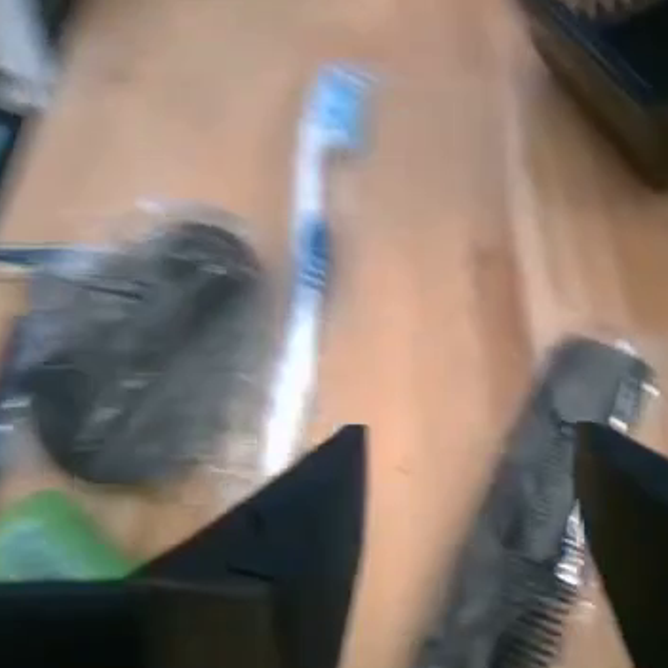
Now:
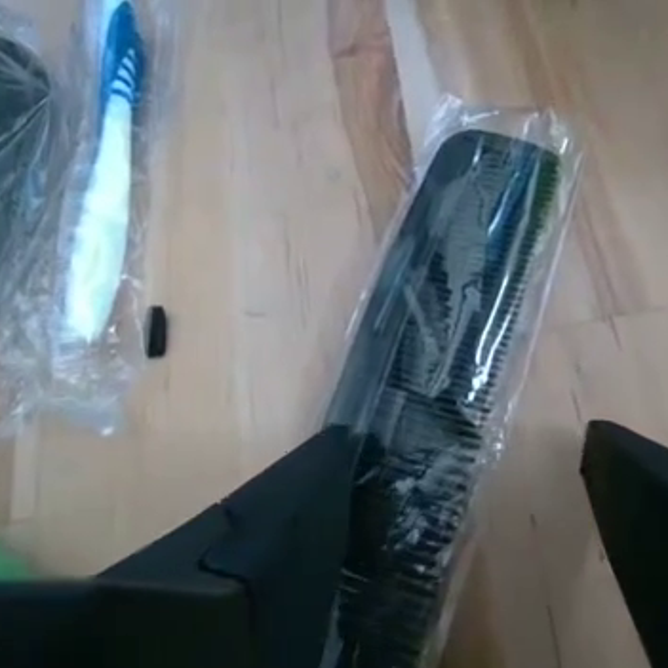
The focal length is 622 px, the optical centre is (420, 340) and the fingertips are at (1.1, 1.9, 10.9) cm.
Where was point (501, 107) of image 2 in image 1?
[606, 322]
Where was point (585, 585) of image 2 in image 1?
out of view
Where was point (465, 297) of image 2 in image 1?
[567, 482]
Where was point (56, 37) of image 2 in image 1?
[270, 238]
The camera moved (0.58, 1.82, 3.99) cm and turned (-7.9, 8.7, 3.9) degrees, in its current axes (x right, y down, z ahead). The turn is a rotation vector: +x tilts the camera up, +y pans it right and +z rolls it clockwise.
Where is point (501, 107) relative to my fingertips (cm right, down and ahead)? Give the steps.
Same point in image 1: (606, 322)
Lens distortion: small
Without the rotation = (606, 322) rotated by (7.9, -8.7, -3.9) degrees = (504, 228)
Disparity in y = 228 - 107 = 121 px
Pixels from centre = 228 - 340 = -112 px
Depth = (focal length * move down - pixels from centre * move ahead) / disparity = (622 * 1.82 - (-112) * 3.99) / 121 = (1132.04 - (-446.88)) / 121 = 1578.92 / 121 = 13.0 cm
Right of the camera = (x - centre x) * depth / focal length = (501 - 420) * 13.0 / 622 = 1.7 cm
Down from the camera = (y - centre y) * depth / focal length = (107 - 340) * 13.0 / 622 = -4.9 cm
From the fingertips = (right, down, depth) - fingertips = (1.7, -4.9, 13.0) - (1.1, 1.9, 10.9) = (0.6, -6.8, 2.1) cm
Between the fingers? no
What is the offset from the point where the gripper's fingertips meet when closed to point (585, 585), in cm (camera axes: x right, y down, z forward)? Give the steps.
Same point in image 1: out of view, so can't triangulate
Depth by eye ~ 9.9 cm
Right of the camera = (x - centre x) * depth / focal length = (585 - 420) * 9.9 / 622 = 2.6 cm
Down from the camera = (y - centre y) * depth / focal length = (585 - 340) * 9.9 / 622 = 3.9 cm
From the fingertips = (right, down, depth) - fingertips = (2.6, 3.9, 9.9) - (1.1, 1.9, 10.9) = (1.5, 2.0, -1.0) cm
Between the fingers? maybe
